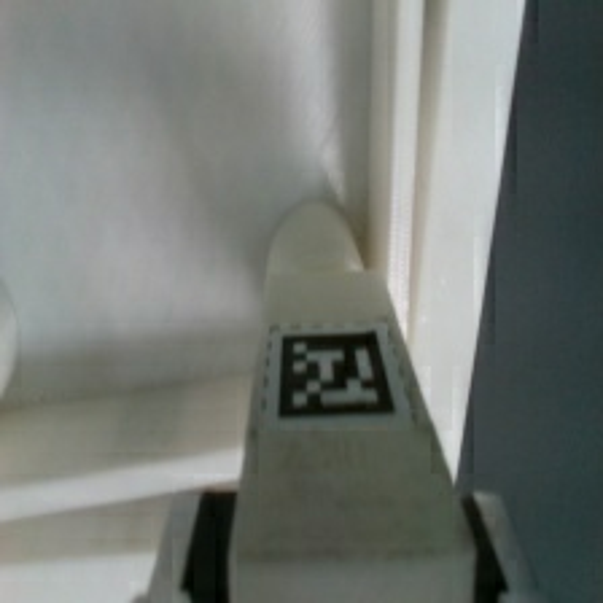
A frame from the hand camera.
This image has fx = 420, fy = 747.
distance camera to point (523, 512) (centimeters) = 19.7
farther from lens, point (418, 103) or point (149, 289) = point (149, 289)
viewer distance to point (453, 259) (centimeters) = 12.7
point (203, 179) range from camera (centimeters) = 14.1
point (240, 74) depth from viewpoint (centimeters) = 13.4
point (259, 278) camera depth (centimeters) = 15.2
